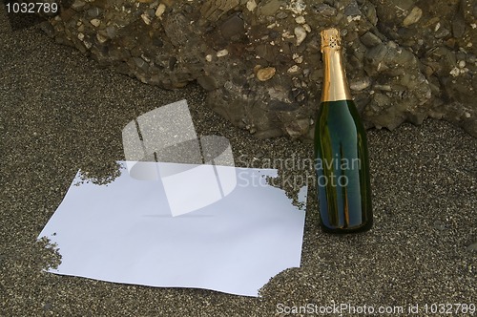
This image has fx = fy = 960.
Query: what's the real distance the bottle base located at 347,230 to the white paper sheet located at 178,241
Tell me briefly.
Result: They're about 0.3 m apart.
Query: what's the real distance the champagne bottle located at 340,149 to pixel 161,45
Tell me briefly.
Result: They're about 0.4 m apart.
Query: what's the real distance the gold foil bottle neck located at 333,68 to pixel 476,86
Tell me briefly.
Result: They're about 0.3 m apart.
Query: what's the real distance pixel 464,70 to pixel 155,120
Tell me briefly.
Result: They're about 0.5 m apart.
